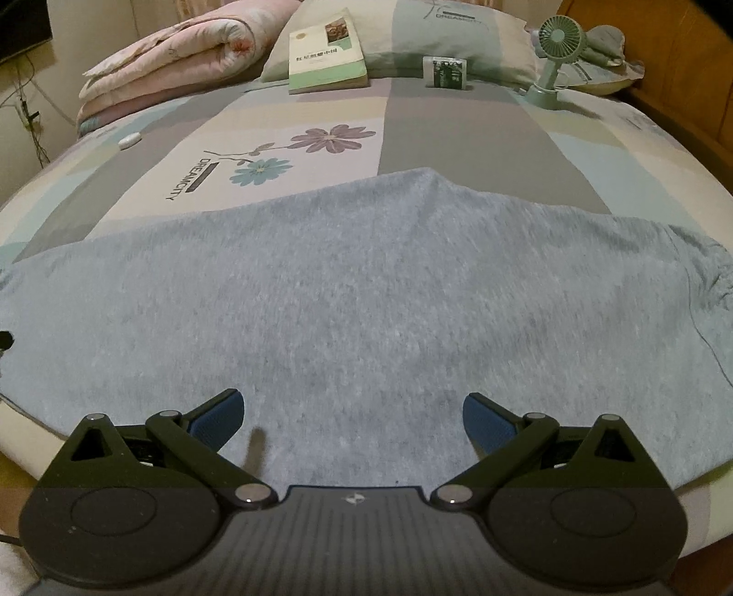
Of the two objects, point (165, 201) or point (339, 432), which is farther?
point (165, 201)

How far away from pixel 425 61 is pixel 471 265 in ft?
1.756

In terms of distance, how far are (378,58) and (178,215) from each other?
58.0 cm

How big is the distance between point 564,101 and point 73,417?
912 millimetres

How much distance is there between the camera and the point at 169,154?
1.446ft

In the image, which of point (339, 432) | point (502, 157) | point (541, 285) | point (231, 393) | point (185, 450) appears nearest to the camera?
point (185, 450)

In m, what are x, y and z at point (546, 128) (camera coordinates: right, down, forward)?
(0.290, -0.287, 0.404)

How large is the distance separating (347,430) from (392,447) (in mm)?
23

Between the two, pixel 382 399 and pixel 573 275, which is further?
pixel 573 275

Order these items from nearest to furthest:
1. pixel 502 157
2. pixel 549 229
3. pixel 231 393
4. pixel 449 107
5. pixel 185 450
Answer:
pixel 185 450 < pixel 231 393 < pixel 549 229 < pixel 502 157 < pixel 449 107

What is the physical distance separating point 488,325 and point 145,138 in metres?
0.748

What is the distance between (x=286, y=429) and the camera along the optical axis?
15.7cm

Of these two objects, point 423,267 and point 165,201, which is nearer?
point 423,267

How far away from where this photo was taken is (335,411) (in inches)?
6.32

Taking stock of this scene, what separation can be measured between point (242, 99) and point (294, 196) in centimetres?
54.1

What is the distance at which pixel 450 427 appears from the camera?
0.482 feet

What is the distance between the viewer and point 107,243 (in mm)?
277

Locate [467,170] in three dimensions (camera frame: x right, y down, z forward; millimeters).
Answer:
(113, -149, 313)

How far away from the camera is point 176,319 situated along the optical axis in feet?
0.685

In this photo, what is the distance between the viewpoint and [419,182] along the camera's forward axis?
272mm

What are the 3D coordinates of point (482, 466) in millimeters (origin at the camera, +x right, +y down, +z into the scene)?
(27, 33, 65)

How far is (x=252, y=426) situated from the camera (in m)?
0.159

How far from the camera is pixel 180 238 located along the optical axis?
10.48 inches
